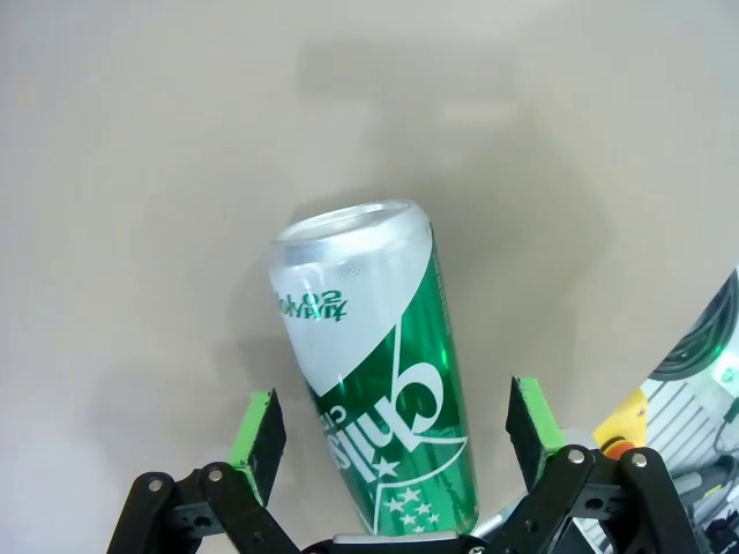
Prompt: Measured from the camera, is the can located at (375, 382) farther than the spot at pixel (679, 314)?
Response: No

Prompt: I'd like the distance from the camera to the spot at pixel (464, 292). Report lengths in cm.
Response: Looks like 16.1 cm.

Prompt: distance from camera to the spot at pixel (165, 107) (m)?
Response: Estimated at 0.135 m.

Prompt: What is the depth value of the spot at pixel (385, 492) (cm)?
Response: I'd estimate 12.8 cm.

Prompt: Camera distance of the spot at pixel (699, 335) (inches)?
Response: Somewhere near 11.6 in.

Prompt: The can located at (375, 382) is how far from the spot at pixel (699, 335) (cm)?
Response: Just about 34.6 cm.

